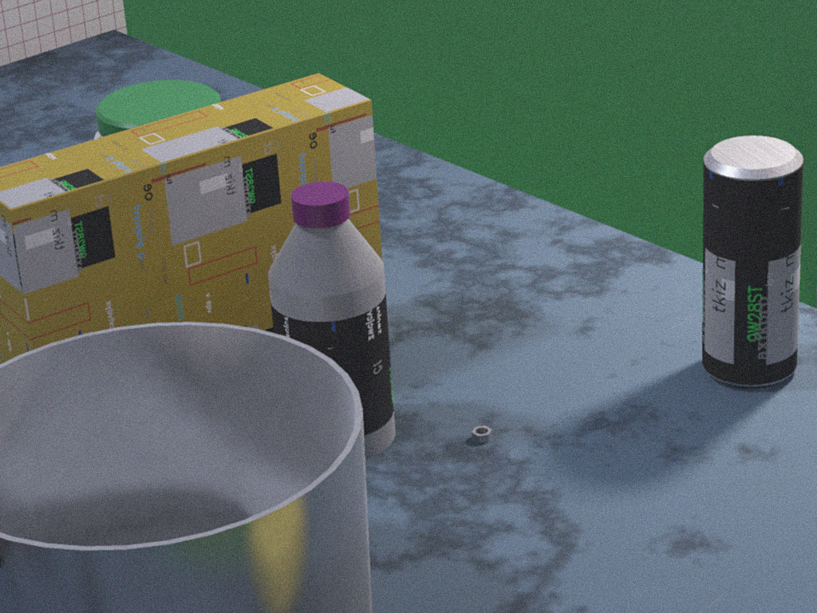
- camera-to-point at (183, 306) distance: 46 inches
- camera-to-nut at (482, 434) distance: 46 inches
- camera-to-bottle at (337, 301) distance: 43 inches
